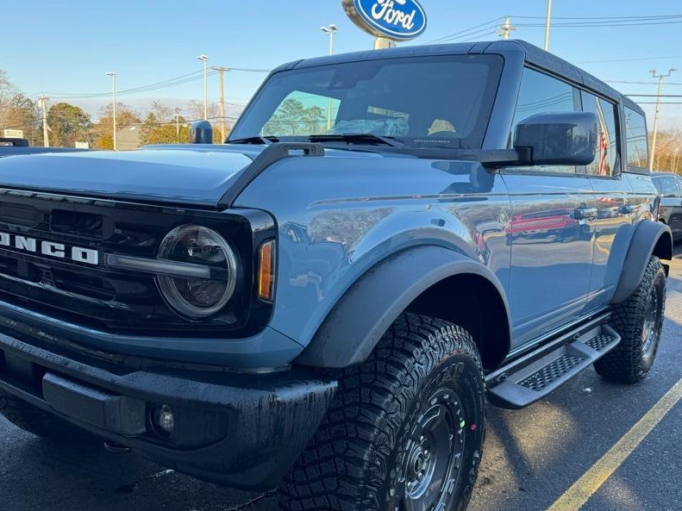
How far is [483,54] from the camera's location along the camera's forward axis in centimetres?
313

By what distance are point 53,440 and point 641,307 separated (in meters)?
3.87

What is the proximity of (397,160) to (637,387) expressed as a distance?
3.46 metres

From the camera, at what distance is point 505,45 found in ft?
10.4

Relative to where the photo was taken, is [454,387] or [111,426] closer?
[111,426]

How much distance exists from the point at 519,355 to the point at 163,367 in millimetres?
2076

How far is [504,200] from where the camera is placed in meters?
2.78

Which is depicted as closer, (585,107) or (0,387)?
(0,387)

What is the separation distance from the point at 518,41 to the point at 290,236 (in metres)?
2.09

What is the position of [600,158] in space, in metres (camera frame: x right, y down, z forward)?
(1.68, -0.63, 4.23)

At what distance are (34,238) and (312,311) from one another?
3.12 ft

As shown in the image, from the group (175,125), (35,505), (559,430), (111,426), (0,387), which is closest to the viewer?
(111,426)

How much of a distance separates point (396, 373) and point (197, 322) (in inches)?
25.1

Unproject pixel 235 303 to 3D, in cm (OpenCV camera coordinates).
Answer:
(-28, 13, 171)

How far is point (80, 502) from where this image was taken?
268cm

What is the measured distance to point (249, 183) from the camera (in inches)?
69.4

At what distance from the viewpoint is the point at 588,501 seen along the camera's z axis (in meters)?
2.98

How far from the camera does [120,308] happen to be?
6.01ft

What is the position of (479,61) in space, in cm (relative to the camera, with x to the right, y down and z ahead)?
(66, -92, 312)

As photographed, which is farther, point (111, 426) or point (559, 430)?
point (559, 430)

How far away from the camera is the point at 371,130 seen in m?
3.11

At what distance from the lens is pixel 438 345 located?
215cm

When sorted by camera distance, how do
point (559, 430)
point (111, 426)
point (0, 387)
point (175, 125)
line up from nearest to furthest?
point (111, 426) < point (0, 387) < point (559, 430) < point (175, 125)
